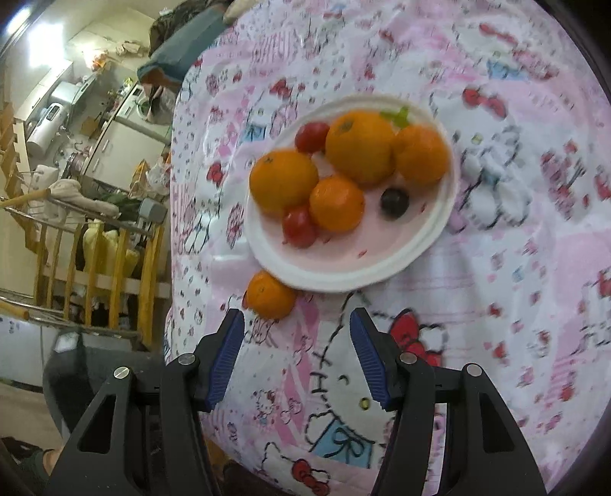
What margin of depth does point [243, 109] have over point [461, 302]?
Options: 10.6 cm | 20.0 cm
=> 20.0 cm
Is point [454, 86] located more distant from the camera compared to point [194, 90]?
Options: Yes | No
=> No
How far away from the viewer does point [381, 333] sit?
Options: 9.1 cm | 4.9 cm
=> 9.1 cm
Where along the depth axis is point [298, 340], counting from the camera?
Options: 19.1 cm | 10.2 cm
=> 19.1 cm
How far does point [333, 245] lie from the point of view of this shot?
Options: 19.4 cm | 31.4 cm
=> 19.4 cm
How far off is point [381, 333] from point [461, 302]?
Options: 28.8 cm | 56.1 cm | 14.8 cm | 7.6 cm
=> 7.6 cm
